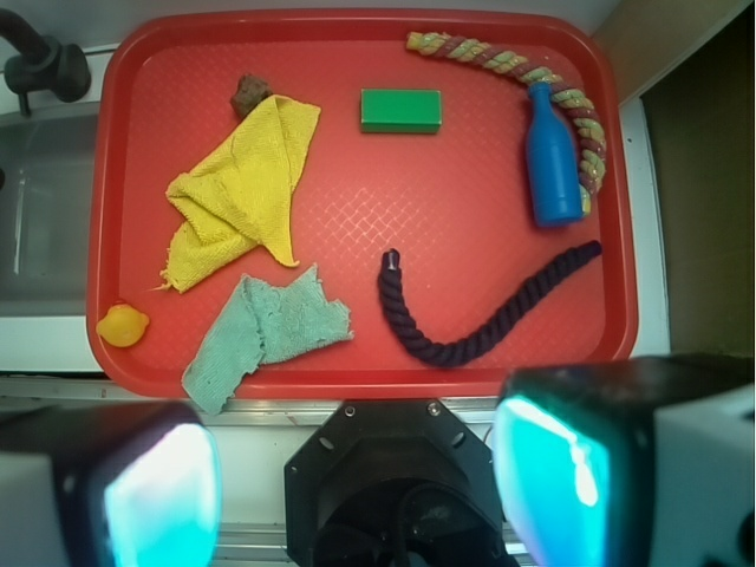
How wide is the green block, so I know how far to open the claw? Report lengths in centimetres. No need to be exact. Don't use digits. Three centimetres
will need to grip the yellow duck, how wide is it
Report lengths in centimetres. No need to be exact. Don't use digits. Three centimetres
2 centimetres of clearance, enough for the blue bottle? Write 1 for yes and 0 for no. 0
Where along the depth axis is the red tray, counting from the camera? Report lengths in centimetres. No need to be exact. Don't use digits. Thirty-one centimetres
